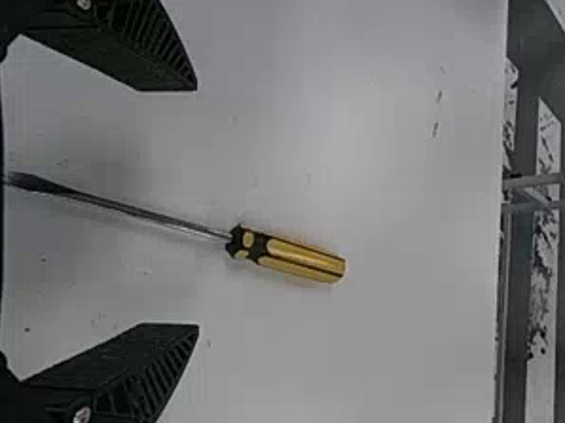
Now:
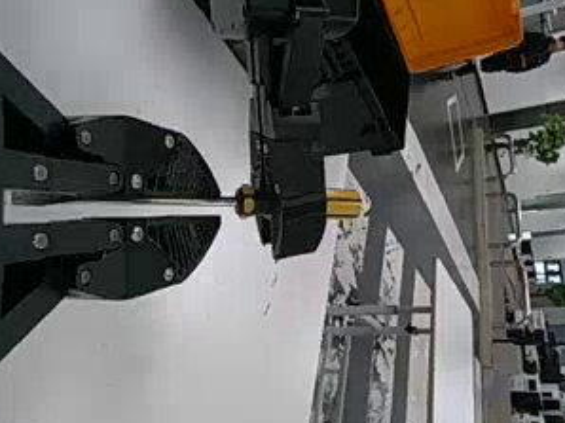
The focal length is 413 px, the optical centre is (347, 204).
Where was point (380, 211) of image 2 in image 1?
[529, 82]
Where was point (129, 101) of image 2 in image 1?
out of view
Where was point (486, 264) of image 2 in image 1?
out of view
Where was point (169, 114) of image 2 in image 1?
out of view
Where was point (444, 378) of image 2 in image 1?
out of view
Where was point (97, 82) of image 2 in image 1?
out of view
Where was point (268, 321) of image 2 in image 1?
[438, 145]
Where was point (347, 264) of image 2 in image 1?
[497, 143]
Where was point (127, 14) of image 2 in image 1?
out of view
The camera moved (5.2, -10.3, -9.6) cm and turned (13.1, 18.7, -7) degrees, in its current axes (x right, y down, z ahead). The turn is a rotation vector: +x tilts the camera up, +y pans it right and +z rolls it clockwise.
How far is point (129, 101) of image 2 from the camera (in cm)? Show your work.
Match in image 1: out of view, so can't triangulate
Depth ≈ 36.8 cm
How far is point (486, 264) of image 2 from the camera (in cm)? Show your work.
Match in image 1: out of view, so can't triangulate
Depth ≈ 688.1 cm
